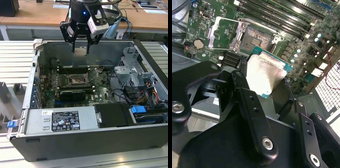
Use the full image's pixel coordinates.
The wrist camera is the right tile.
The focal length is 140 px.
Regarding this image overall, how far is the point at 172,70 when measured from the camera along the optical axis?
264mm

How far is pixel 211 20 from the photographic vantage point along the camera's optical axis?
0.273 metres

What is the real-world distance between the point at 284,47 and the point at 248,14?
0.330 ft

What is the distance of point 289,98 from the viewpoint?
126 millimetres

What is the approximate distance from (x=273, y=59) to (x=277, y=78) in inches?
0.85

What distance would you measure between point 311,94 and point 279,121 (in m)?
0.259

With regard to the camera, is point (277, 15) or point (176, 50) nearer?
point (277, 15)

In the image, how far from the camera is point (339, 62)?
27.8 cm

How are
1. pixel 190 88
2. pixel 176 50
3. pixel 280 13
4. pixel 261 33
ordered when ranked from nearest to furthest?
1. pixel 190 88
2. pixel 280 13
3. pixel 261 33
4. pixel 176 50

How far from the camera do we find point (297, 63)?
1.072 ft

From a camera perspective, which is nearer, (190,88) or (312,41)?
(190,88)

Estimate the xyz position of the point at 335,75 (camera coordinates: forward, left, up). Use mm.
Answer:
(277, -158, 17)

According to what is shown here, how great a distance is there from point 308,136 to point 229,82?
0.064 metres

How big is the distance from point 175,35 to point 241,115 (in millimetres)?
303

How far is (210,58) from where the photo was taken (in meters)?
0.322

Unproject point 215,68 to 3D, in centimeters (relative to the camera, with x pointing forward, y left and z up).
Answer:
(10.0, 2.9, 1.1)

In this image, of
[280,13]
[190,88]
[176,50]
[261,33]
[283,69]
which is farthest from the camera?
[176,50]

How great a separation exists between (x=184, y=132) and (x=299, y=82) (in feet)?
1.092

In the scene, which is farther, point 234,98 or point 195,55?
point 195,55

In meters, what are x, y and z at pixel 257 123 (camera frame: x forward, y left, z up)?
(0.069, -0.001, -0.020)

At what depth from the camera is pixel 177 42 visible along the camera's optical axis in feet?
1.034

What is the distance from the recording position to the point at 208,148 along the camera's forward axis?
0.056 metres

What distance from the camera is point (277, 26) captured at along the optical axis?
0.911 feet
